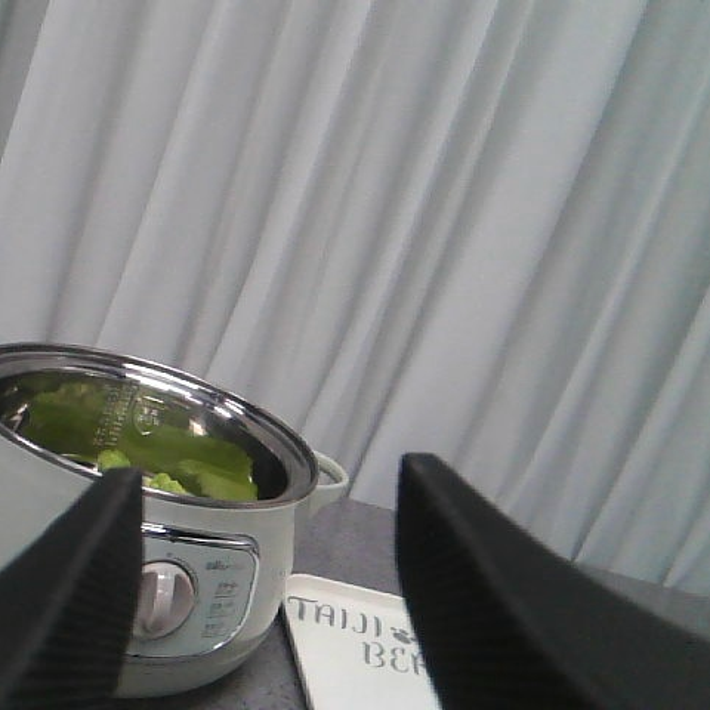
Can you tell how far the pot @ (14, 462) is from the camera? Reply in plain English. Looking through the camera, the pot @ (14, 462) is about 37.5 cm away.
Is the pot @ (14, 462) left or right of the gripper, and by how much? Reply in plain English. Seen from the wrist camera, the pot @ (14, 462) is offset from the fingertips by 12.4 cm to the left.
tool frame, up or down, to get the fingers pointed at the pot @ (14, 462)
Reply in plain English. In the gripper's own frame, the vertical direction toward the pot @ (14, 462) is down.
